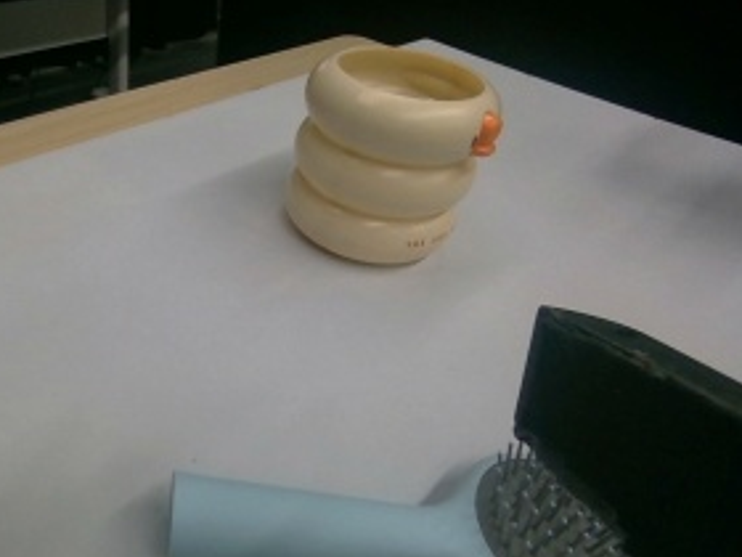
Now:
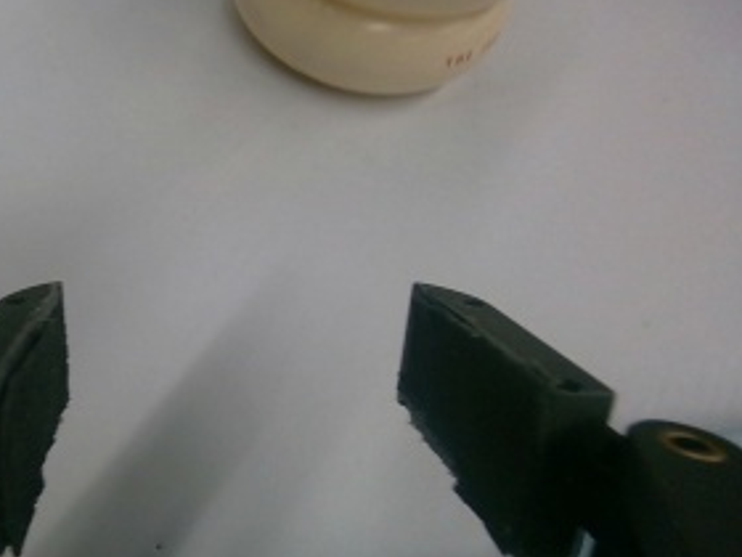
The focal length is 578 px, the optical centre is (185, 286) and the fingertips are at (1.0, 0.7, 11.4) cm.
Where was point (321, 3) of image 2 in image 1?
[333, 208]
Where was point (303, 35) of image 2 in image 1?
[322, 224]
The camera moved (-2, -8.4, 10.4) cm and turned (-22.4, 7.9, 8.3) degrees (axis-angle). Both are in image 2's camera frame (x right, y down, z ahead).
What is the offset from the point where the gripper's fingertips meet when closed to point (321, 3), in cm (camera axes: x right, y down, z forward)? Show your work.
In image 1: (333, 208)
Lens distortion: small
Without the rotation = (333, 208) rotated by (22.4, -7.9, -8.3) degrees = (233, -61)
Parallax in x = 233 - 321 = -88 px
Pixels from centre = 233 - 185 = 48 px
Depth = (focal length · move right - pixels from centre · move ahead) / parallax = (578 · (-2) - 48 · 10.4) / (-88) = (-1156 - 499.2) / (-88) = -1655.2 / (-88) = 18.8 cm
Right of the camera = (x - centre x) · depth / focal length = (321 - 185) · 18.8 / 578 = 4.4 cm
Down from the camera = (y - centre y) · depth / focal length = (3 - 286) · 18.8 / 578 = -9.2 cm
From the fingertips = (right, down, depth) - fingertips = (4.4, -9.2, 18.8) - (1.0, 0.7, 11.4) = (3.4, -9.9, 7.4) cm
Between the fingers? no
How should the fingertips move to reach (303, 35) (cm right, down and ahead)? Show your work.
In image 1: (322, 224)
Lens distortion: small
Without the rotation = (322, 224) rotated by (22.4, -7.9, -8.3) degrees = (223, -40)
Parallax in x = 223 - 303 = -80 px
Pixels from centre = 223 - 185 = 38 px
Depth = (focal length · move right - pixels from centre · move ahead) / parallax = (578 · (-2) - 38 · 10.4) / (-80) = (-1156 - 395.2) / (-80) = -1551.2 / (-80) = 19.4 cm
Right of the camera = (x - centre x) · depth / focal length = (303 - 185) · 19.4 / 578 = 4.0 cm
Down from the camera = (y - centre y) · depth / focal length = (35 - 286) · 19.4 / 578 = -8.4 cm
From the fingertips = (right, down, depth) - fingertips = (4.0, -8.4, 19.4) - (1.0, 0.7, 11.4) = (3.0, -9.1, 8.0) cm
Between the fingers? no
